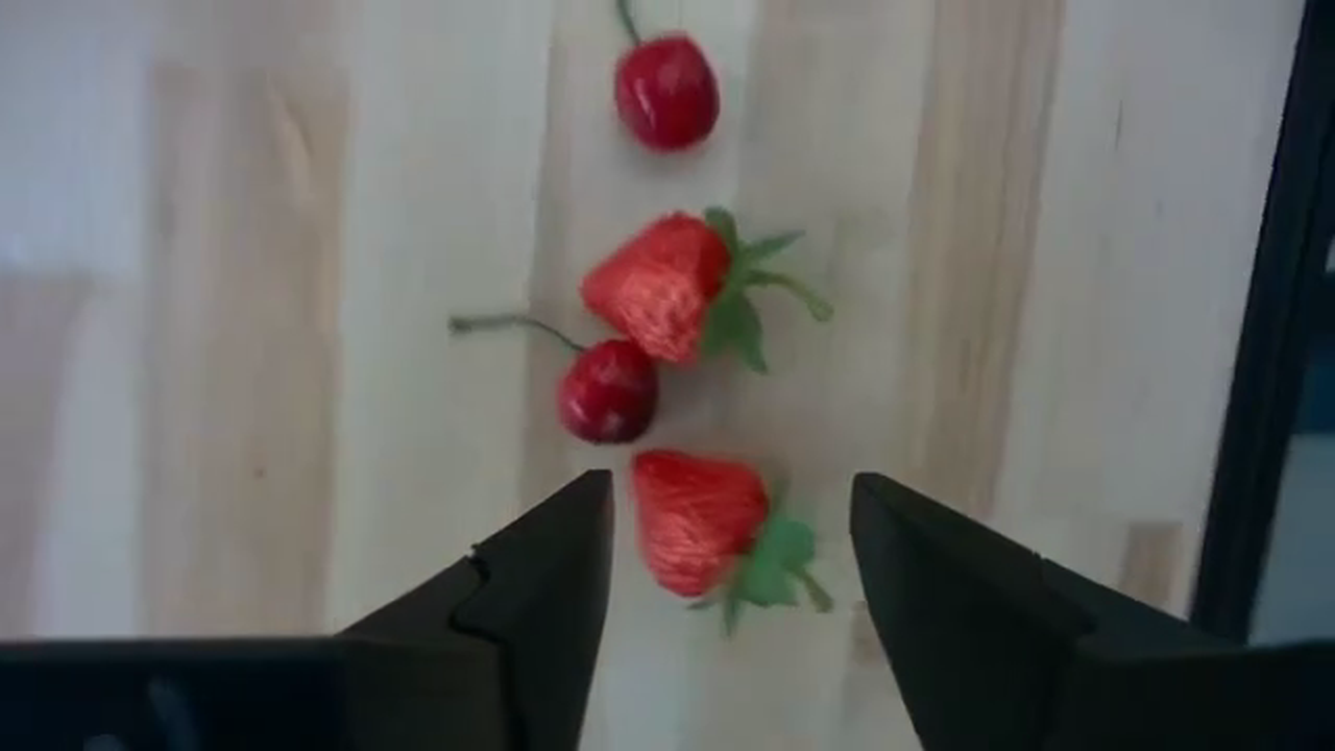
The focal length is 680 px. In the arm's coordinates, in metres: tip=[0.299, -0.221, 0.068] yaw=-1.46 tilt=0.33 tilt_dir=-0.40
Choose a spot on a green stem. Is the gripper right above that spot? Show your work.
Green stem: at (466, 324)
Going straight down, the gripper lands at: (683, 451)
Offset right in the picture ~ -0.050 m
Offset up in the picture ~ 0.030 m
Picture right, in the arm's axes = (cos(yaw), sin(yaw)) = (cos(-1.46), sin(-1.46)) = (0.111, -0.994)
Picture up, in the arm's axes = (-sin(yaw), cos(yaw)) = (0.994, 0.111)
Move = offset right * picture right + offset up * picture up = -0.050 * (0.111, -0.994) + 0.030 * (0.994, 0.111) = (0.024, 0.053) m
New position = tip + move = (0.299, -0.221) + (0.024, 0.053) = (0.323, -0.168) m
Distance to move = sqrt(0.024**2 + 0.053**2) = 0.058 m
Lined up (within 0.02 m)? 0.058 >= 0.02, so no
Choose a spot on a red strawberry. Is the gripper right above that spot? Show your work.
Red strawberry: at (664, 291)
Going straight down, the gripper lands at: (683, 451)
Offset right in the picture ~ -0.006 m
Offset up in the picture ~ 0.036 m
Picture right, in the arm's axes = (cos(yaw), sin(yaw)) = (cos(-1.46), sin(-1.46)) = (0.111, -0.994)
Picture up, in the arm's axes = (-sin(yaw), cos(yaw)) = (0.994, 0.111)
Move = offset right * picture right + offset up * picture up = -0.006 * (0.111, -0.994) + 0.036 * (0.994, 0.111) = (0.035, 0.010) m
New position = tip + move = (0.299, -0.221) + (0.035, 0.010) = (0.334, -0.211) m
Distance to move = sqrt(0.035**2 + 0.010**2) = 0.036 m
Lined up (within 0.02 m)? 0.036 >= 0.02, so no
